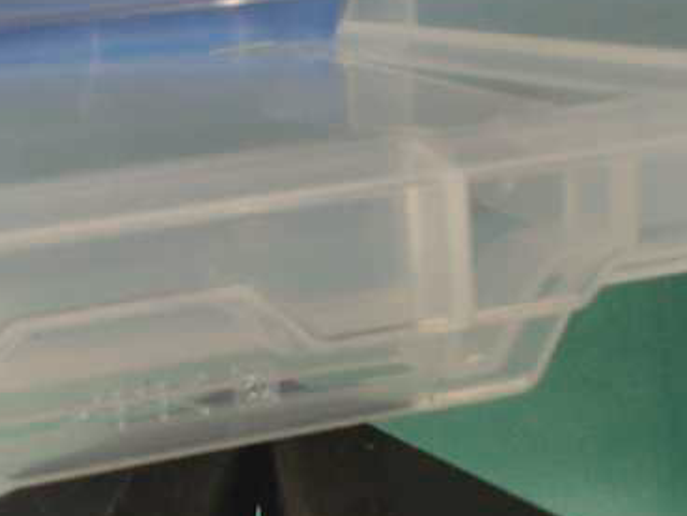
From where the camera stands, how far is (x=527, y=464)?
31.4 cm

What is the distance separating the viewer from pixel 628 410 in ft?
1.04

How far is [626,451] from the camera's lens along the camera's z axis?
1.048ft

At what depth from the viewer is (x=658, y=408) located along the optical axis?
0.32 m

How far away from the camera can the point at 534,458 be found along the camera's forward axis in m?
0.31

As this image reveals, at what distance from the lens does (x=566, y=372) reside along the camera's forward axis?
1.022ft

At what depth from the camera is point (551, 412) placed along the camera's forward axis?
312 millimetres

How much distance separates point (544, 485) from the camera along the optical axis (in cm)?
31.6

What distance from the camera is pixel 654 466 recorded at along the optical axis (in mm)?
321

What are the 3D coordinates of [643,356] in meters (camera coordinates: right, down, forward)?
(0.077, 0.025, 0.317)

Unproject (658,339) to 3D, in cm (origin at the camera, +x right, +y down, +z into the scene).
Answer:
(8.1, 2.1, 31.8)
